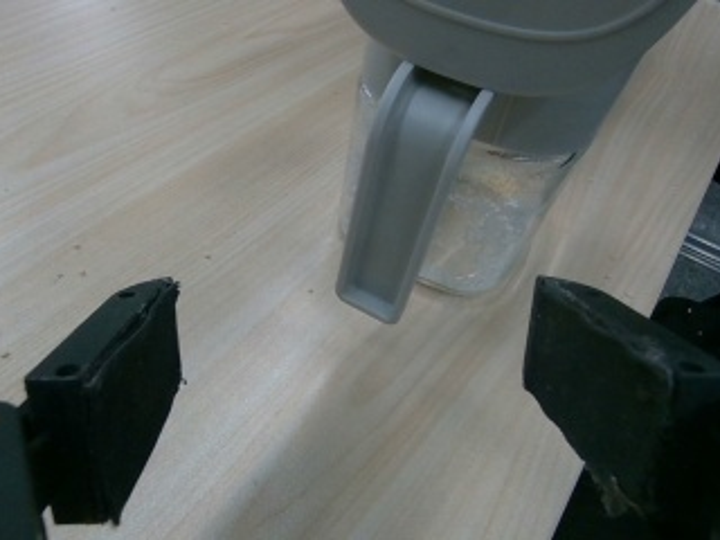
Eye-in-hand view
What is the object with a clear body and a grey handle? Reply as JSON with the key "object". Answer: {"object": "pitcher"}
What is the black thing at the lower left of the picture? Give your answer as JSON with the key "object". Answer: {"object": "gripper finger"}
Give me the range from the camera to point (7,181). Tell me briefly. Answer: Somewhere near 0.197 m.
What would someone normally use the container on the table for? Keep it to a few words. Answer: Holding and pouring drinks
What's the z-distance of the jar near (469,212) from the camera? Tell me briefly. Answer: The jar near (469,212) sits about 0.160 m away.
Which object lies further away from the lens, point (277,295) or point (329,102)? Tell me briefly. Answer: I think point (329,102).
